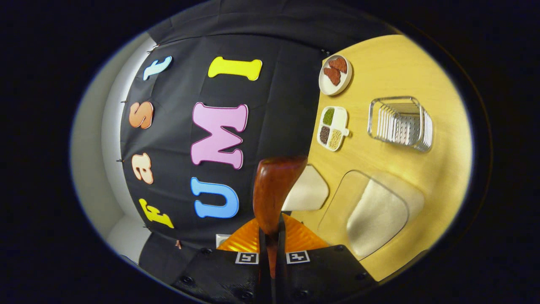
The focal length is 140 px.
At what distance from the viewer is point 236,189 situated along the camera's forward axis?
2.490 feet

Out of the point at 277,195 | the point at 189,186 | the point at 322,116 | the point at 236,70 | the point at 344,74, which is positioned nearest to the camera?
the point at 277,195

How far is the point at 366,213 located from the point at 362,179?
0.356 feet

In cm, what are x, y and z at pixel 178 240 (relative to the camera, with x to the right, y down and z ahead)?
(-73.3, 76.2, 65.8)

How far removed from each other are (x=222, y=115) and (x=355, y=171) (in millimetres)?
632

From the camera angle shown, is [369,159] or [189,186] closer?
[369,159]

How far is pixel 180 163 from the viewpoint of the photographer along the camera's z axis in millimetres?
672

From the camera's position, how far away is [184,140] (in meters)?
0.637

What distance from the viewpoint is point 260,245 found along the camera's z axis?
0.076 metres

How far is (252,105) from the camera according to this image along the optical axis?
2.056ft

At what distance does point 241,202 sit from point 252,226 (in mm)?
748

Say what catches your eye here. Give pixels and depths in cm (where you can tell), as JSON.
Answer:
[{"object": "wooden spoon", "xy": [274, 190], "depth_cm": 8.0}, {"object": "table", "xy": [400, 55]}, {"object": "clear mat", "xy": [371, 215]}, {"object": "metal wire rack", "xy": [400, 123]}]

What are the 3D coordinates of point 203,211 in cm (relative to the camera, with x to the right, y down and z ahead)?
(-44.9, 42.2, 74.4)

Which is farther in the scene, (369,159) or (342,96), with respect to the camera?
(342,96)

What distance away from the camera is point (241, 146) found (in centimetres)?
68.8

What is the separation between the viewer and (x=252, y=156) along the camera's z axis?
0.709m

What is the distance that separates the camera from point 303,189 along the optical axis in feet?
1.340

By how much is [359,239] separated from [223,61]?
101.2 centimetres
